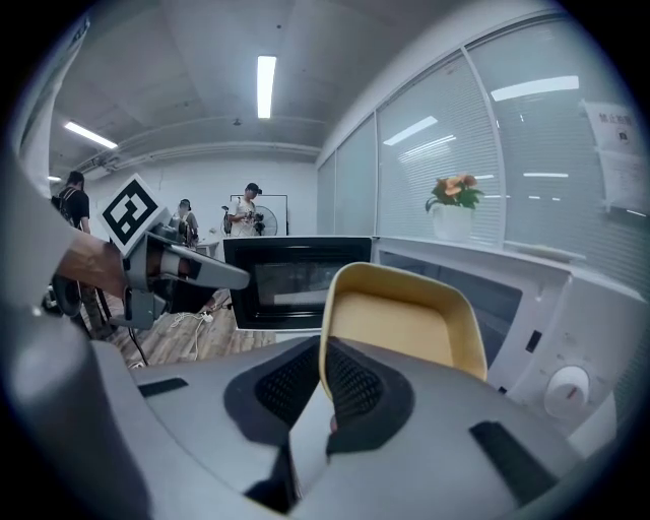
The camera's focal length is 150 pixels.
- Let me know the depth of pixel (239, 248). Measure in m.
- Roughly 0.318 meters.
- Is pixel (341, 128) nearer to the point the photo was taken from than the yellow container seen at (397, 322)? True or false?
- false
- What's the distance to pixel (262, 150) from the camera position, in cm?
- About 277.8 centimeters.
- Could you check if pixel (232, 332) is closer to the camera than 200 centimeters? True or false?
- true
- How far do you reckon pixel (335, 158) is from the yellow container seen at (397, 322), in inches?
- Close to 110.0 inches.
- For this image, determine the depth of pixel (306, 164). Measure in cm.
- 321.8 centimeters or so.
